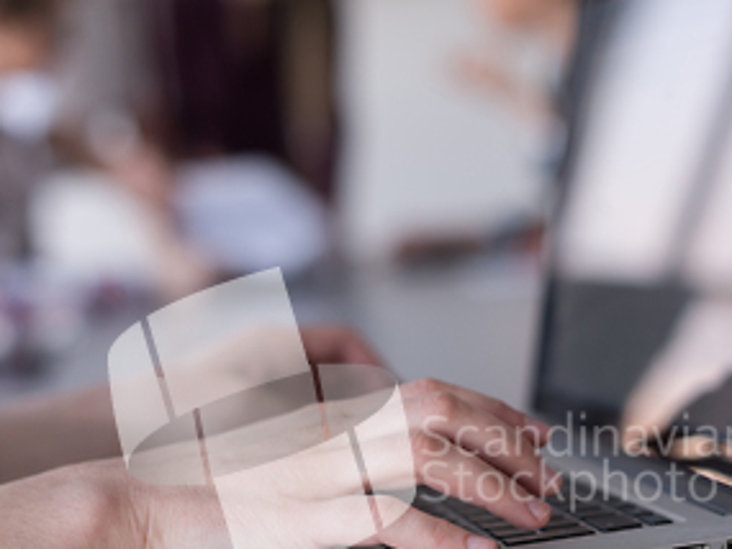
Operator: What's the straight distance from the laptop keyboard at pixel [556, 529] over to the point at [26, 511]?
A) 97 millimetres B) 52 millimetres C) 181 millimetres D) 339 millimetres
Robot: C)
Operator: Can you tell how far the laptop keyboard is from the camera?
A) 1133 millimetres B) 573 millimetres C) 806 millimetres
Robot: B)
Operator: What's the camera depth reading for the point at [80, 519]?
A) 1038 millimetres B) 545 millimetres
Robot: B)
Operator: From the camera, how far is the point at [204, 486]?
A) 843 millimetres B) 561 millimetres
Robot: B)
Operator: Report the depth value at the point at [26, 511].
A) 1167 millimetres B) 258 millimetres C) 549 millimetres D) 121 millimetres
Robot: C)
